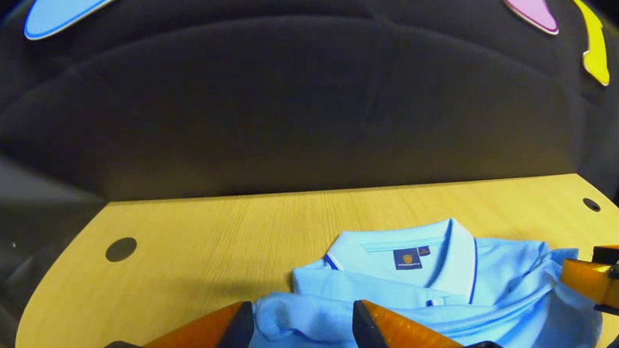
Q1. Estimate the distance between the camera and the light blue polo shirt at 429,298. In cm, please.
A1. In this image, the depth of the light blue polo shirt at 429,298 is roughly 17.5 cm.

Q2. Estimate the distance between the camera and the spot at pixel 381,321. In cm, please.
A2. In this image, the depth of the spot at pixel 381,321 is roughly 10.1 cm.

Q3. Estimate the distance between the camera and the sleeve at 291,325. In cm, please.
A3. In this image, the depth of the sleeve at 291,325 is roughly 15.7 cm.

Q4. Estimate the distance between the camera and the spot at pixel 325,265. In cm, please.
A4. In this image, the depth of the spot at pixel 325,265 is roughly 23.2 cm.

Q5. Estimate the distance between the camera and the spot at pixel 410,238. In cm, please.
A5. In this image, the depth of the spot at pixel 410,238 is roughly 25.1 cm.

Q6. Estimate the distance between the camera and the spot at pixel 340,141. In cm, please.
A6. In this image, the depth of the spot at pixel 340,141 is roughly 28.8 cm.

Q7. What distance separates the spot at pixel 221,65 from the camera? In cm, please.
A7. The distance from the camera to the spot at pixel 221,65 is 20.8 cm.

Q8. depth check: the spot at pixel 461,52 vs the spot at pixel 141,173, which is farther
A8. Measured from the camera, the farther of the spot at pixel 461,52 and the spot at pixel 141,173 is the spot at pixel 141,173.

